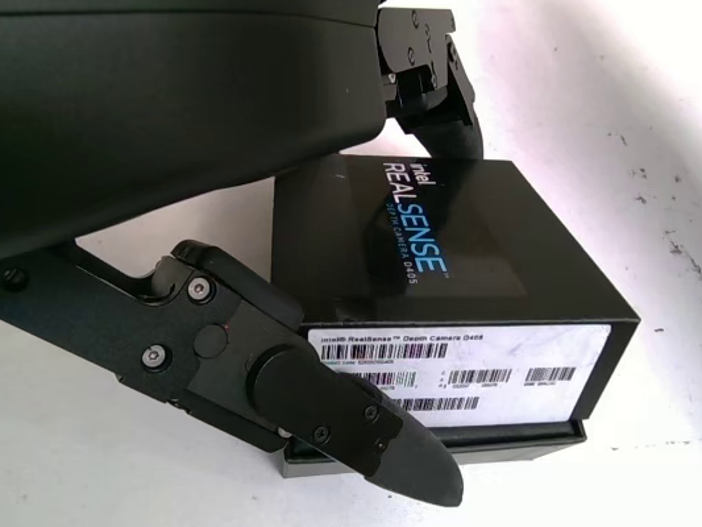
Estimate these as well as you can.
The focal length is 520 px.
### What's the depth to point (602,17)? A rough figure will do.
344 millimeters

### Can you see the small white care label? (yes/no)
no

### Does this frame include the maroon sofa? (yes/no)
no

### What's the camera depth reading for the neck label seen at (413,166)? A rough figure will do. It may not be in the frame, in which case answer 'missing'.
missing

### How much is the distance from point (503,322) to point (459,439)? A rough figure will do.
37 millimeters

